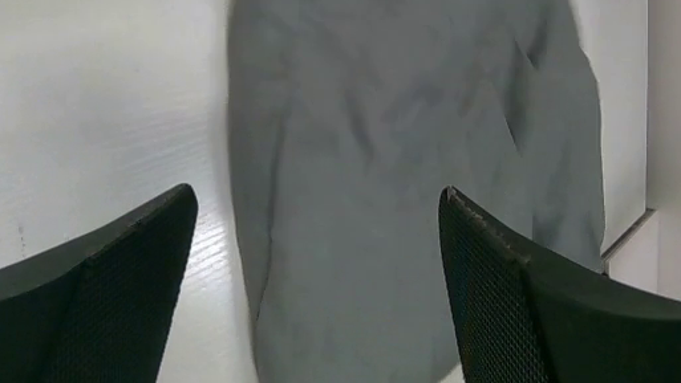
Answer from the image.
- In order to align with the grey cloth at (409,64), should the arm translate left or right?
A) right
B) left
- A
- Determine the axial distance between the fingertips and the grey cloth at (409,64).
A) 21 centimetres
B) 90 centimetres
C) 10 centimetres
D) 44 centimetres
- A
